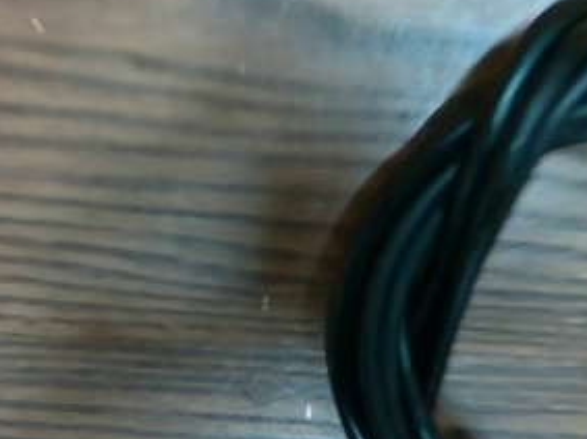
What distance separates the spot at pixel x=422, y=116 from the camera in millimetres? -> Estimated at 124 mm.
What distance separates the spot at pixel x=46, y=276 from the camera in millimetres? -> Estimated at 131 mm.
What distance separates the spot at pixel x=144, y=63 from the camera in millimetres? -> Estimated at 127 mm.
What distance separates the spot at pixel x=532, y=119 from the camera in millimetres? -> Estimated at 110 mm.
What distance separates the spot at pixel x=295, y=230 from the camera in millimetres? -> Estimated at 127 mm.
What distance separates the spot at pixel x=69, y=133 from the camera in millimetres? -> Estimated at 128 mm.
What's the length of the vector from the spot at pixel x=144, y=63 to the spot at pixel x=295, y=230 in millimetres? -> About 41 mm.
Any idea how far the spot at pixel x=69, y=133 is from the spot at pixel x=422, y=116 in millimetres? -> Roughly 65 mm.
